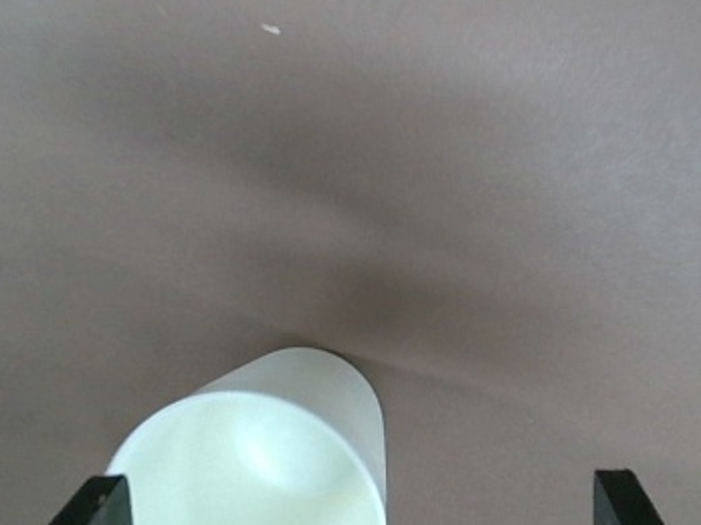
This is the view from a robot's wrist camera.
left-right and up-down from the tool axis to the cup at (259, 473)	left 4.3 cm, down 5.0 cm
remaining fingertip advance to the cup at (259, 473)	10.7 cm
